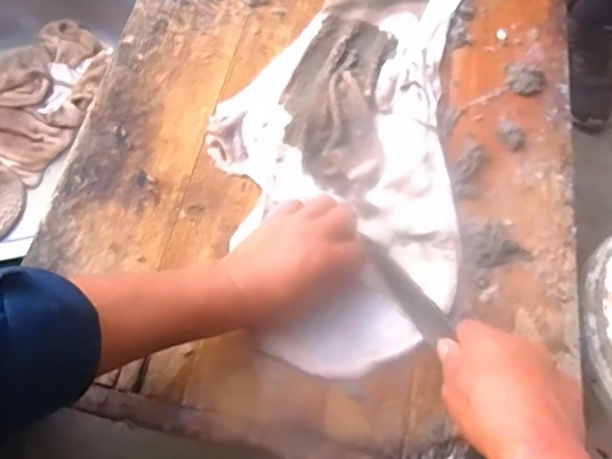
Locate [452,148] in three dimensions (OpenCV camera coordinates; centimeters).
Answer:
(15.0, -8.5, 65.1)

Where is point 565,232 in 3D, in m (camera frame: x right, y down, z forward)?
(0.253, 0.001, 0.637)

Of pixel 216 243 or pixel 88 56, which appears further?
pixel 88 56

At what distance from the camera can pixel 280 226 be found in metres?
0.540

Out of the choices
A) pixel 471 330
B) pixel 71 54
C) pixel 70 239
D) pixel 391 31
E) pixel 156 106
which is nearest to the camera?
pixel 471 330

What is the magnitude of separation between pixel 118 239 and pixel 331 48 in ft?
1.038

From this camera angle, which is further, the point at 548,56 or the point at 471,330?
the point at 548,56

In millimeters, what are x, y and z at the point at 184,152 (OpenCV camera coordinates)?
(-123, -78, 607)

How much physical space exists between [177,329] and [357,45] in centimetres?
39.7

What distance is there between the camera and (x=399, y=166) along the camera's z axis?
0.620m

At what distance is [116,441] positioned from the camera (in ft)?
2.645

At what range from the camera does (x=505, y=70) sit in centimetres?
70.8

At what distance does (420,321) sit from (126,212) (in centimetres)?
28.6

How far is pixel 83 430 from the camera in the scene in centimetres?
79.6

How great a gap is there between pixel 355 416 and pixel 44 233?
31.7 cm

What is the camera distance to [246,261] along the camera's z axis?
0.512m

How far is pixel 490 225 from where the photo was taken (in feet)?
2.006

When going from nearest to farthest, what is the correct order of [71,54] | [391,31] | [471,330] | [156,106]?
[471,330] < [156,106] < [391,31] < [71,54]

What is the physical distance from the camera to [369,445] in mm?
519

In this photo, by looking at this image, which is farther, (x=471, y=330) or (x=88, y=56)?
(x=88, y=56)

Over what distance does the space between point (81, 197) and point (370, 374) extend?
309mm

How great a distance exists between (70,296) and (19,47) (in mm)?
787

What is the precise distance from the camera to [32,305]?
36.2 cm
